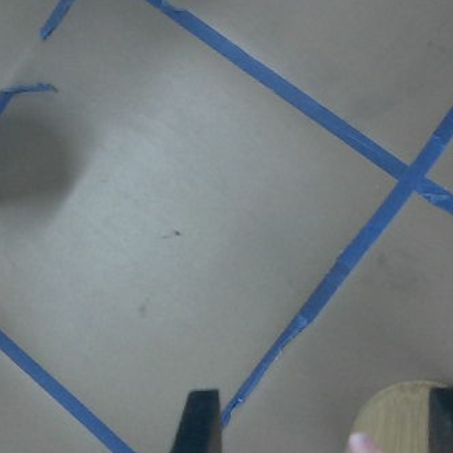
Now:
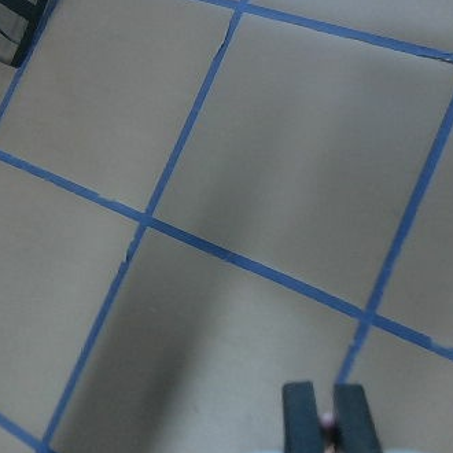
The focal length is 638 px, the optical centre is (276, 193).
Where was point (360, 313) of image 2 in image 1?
out of view
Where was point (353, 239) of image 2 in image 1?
out of view
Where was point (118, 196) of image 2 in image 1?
out of view
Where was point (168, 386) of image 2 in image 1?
out of view
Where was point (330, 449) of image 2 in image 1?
on the gripper
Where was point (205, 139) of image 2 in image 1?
out of view
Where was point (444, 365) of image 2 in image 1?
[169, 30]
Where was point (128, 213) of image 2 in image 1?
out of view
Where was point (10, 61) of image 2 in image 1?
out of view
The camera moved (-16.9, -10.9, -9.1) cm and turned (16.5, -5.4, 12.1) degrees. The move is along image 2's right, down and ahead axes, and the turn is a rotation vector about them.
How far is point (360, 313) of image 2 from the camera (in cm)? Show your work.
In image 1: out of view, so can't triangulate
Depth by eye ≈ 53.8 cm
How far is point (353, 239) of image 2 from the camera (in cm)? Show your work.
In image 1: out of view, so can't triangulate
Depth by eye ≈ 55.7 cm
